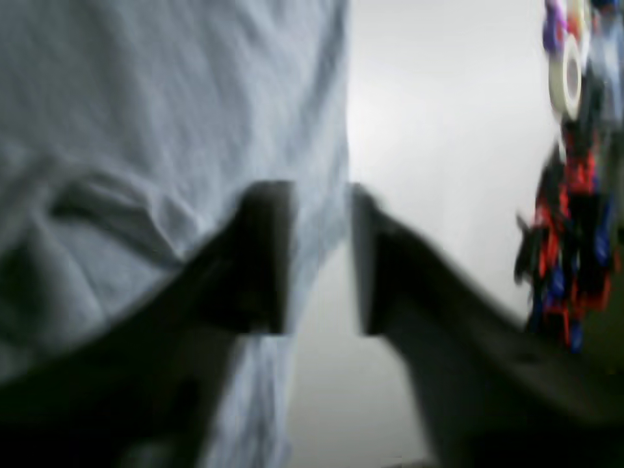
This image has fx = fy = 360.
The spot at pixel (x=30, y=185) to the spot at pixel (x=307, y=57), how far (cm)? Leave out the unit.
16.6

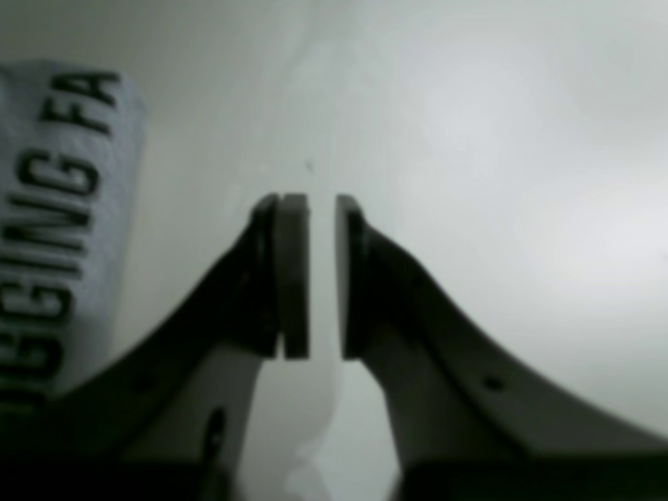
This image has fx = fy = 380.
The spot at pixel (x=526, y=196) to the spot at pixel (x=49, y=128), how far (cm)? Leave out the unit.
27.6

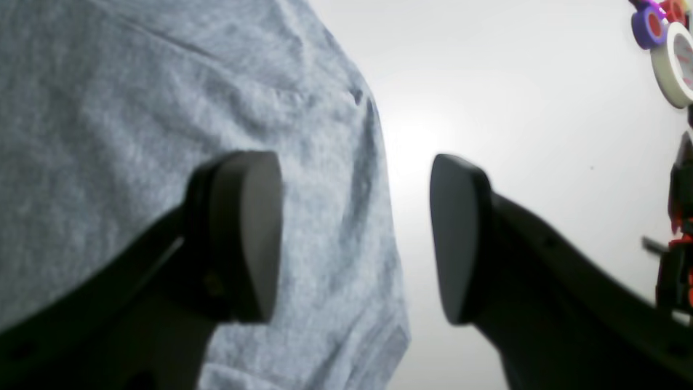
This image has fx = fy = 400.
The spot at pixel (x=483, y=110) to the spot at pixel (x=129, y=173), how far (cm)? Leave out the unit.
27.5

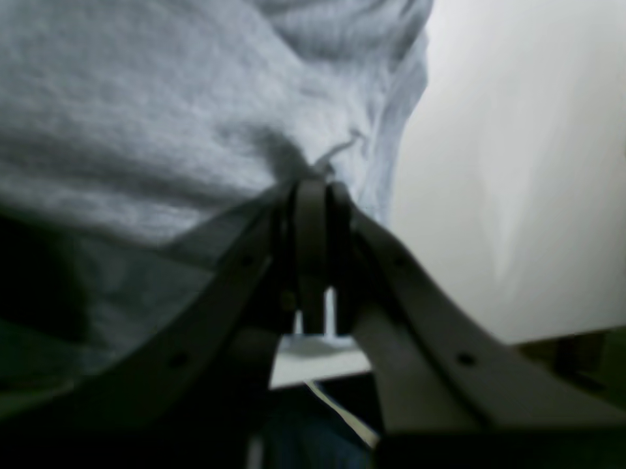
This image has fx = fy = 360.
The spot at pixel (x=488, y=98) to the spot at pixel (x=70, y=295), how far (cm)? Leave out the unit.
30.2

